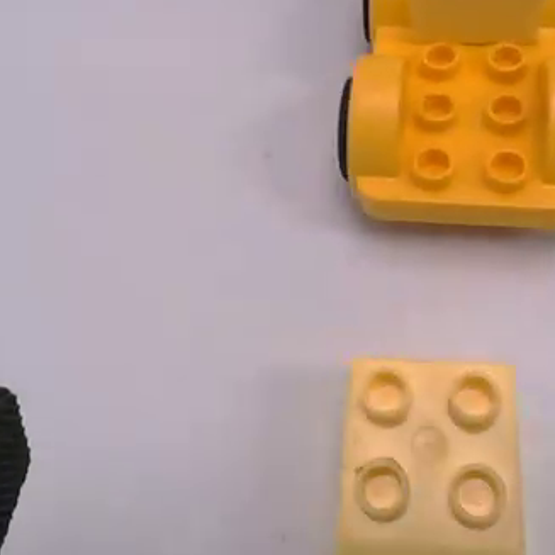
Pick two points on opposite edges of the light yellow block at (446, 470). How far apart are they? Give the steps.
Actual span: about 3.1 cm
Opposite edges: (341, 470), (518, 470)
Apparent span = 518 - 341 = 177 px
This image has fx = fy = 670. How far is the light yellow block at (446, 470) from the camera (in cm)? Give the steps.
Distance = focal length * actual span / apparent span = 670 * 3.1 / 177 = 11.7 cm
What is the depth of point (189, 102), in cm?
19.5
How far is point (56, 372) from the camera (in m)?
0.15
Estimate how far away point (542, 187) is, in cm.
14.3
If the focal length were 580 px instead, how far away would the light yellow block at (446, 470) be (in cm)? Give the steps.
Distance = focal length * actual span / apparent span = 580 * 3.1 / 177 = 10.2 cm
